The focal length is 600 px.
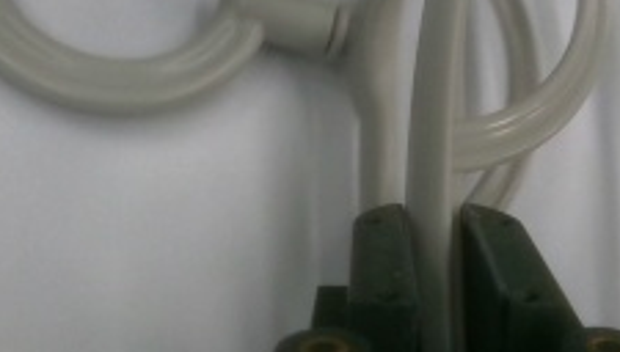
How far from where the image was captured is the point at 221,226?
13.2 centimetres

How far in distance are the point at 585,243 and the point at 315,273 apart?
0.286 ft

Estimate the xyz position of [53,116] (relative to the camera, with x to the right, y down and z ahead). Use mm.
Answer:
(-51, -12, 127)

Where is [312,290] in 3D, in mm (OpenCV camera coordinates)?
(1, 26, 134)

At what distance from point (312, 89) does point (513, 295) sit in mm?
87

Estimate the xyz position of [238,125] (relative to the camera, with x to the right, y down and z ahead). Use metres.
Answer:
(-0.016, -0.011, 0.141)

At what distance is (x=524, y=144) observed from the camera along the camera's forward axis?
0.16m

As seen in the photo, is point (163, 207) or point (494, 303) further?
point (163, 207)

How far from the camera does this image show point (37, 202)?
121mm

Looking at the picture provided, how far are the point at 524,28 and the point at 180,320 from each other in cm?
13.1

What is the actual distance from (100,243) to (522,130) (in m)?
0.11

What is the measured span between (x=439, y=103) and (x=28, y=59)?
8.2 centimetres

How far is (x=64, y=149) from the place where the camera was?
12.6cm

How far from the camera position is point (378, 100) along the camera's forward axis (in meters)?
0.14

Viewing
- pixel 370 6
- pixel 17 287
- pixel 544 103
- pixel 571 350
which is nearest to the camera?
pixel 571 350

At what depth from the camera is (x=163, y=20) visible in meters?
0.14

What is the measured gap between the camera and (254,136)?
14.2 centimetres

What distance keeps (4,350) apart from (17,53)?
57 millimetres

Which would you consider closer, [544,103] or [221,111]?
[221,111]

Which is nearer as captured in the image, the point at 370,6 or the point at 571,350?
the point at 571,350

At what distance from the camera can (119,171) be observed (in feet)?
0.42

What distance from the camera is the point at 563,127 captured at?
7.14 inches

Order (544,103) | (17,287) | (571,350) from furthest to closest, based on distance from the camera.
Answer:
(544,103) > (17,287) > (571,350)
